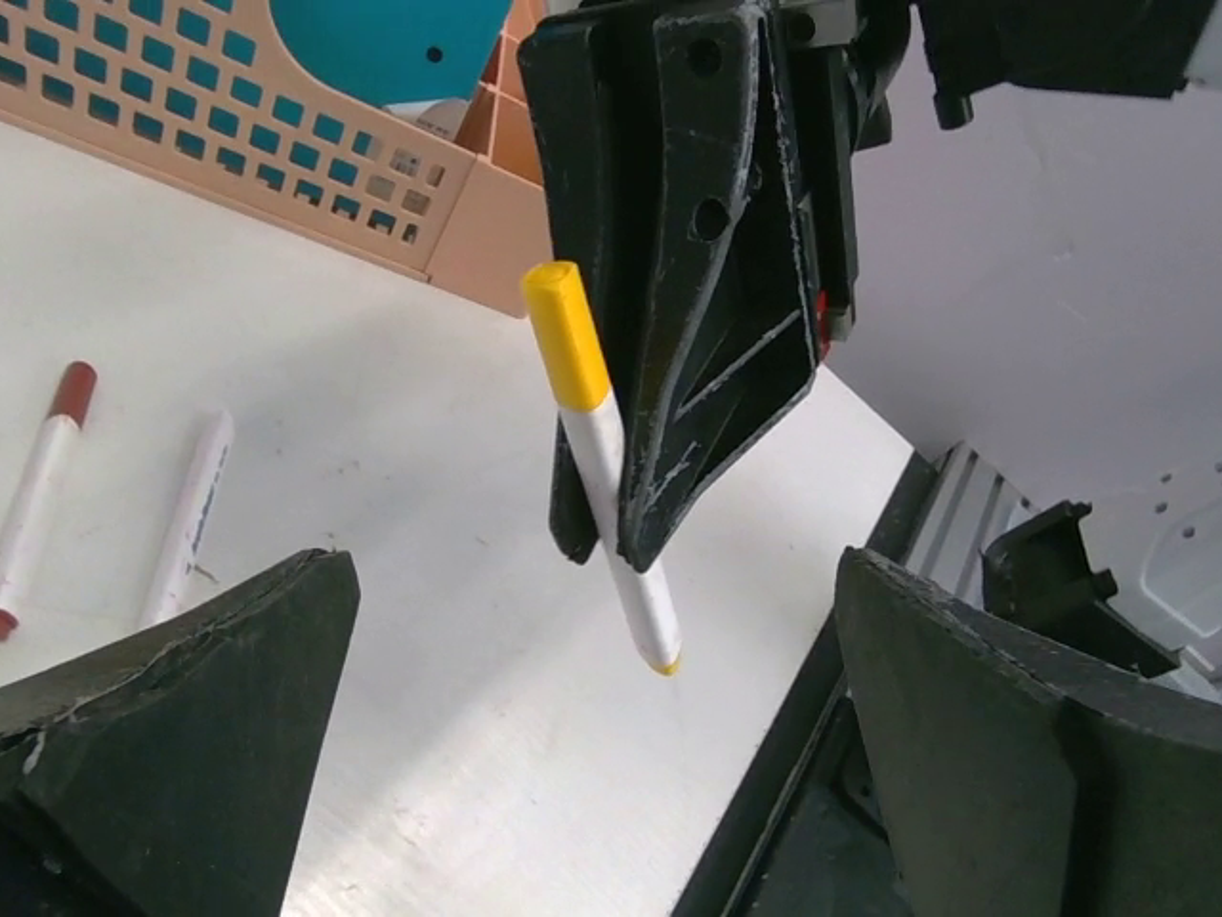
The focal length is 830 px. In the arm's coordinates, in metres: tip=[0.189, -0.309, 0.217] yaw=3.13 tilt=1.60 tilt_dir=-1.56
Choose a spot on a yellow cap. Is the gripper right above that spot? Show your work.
Yellow cap: at (568, 337)
Where the gripper would land: (299, 863)
Offset right in the picture ≈ -0.011 m (as if seen from straight overhead; perspective puts the point's pixel right of the landing spot)
Offset up in the picture ≈ 0.050 m
Picture right, in the arm's axes = (cos(yaw), sin(yaw)) = (cos(3.13), sin(3.13)) = (-1.000, 0.012)
Picture up, in the arm's axes = (-sin(yaw), cos(yaw)) = (-0.012, -1.000)
Move = offset right * picture right + offset up * picture up = -0.011 * (-1.000, 0.012) + 0.050 * (-0.012, -1.000) = (0.010, -0.050) m
Target = tip + move = (0.189, -0.309) + (0.010, -0.050) = (0.199, -0.359) m
Distance to move = sqrt(0.010^2 + (-0.050)^2) = 0.051 m
Lined up (within 0.02 m)? 0.051 >= 0.02, so no
